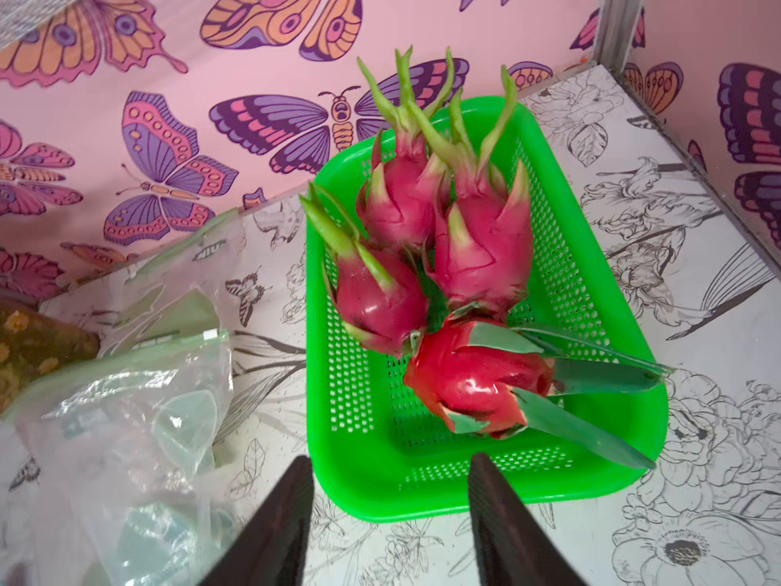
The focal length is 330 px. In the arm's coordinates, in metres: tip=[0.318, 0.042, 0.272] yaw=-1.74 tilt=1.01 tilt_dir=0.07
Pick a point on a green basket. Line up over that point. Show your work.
Green basket: pixel (437, 491)
Where the gripper would land: (488, 481)
Offset right in the image ≈ -0.028 m
Offset up in the image ≈ -0.007 m
Image right, in the arm's axes = (cos(yaw), sin(yaw)) = (cos(-1.74), sin(-1.74)) = (-0.168, -0.986)
Image up, in the arm's axes = (-sin(yaw), cos(yaw)) = (0.986, -0.168)
Move = offset right · image right + offset up · image up = -0.028 · (-0.168, -0.986) + (-0.007) · (0.986, -0.168) = (-0.002, 0.029) m
Target = tip + move = (0.318, 0.042) + (-0.002, 0.029) = (0.316, 0.071) m
Distance to move = √((-0.002)² + 0.029²) = 0.029 m
Lined up already (within 0.02 m)? 0.029 ≥ 0.02, so no
